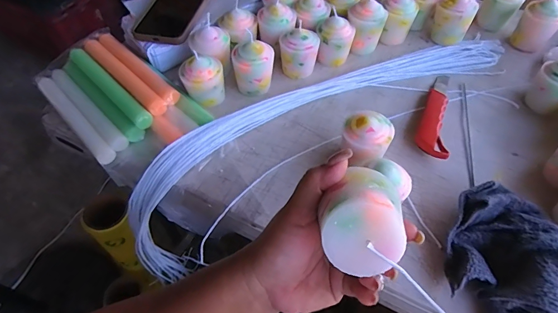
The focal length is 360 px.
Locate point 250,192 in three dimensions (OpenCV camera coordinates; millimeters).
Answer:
(-34, 44, 432)

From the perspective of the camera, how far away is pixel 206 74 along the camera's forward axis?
467mm

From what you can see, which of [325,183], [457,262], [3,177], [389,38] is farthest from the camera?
[3,177]

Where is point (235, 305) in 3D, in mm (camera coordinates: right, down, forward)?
(-32, 109, 264)

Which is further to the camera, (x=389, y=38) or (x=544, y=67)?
(x=389, y=38)

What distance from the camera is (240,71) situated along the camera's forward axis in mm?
486

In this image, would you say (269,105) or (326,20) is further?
(326,20)

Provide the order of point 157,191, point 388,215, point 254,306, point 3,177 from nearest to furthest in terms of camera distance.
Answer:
point 388,215 < point 254,306 < point 157,191 < point 3,177

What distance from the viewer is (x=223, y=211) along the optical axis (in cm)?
40.7

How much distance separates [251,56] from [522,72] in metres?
0.414

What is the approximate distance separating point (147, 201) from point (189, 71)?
0.174m

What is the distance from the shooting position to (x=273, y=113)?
19.12 inches

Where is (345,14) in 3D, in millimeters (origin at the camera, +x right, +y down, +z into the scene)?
(103, -219, 555)

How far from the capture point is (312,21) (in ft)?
1.777

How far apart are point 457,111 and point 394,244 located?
1.204 feet

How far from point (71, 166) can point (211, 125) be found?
1157mm

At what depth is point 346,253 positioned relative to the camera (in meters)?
0.215

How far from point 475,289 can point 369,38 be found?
1.227 ft

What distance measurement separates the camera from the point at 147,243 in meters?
0.492

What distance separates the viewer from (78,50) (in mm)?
531

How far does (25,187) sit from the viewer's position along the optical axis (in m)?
1.315

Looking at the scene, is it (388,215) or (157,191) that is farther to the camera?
(157,191)

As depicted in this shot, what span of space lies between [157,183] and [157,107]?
100mm
